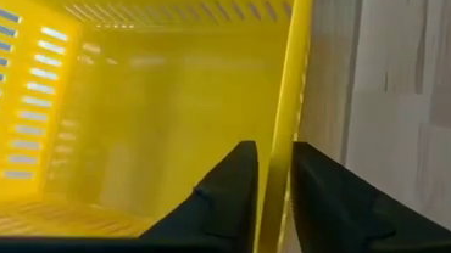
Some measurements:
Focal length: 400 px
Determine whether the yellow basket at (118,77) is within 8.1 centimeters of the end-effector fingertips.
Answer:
Nope
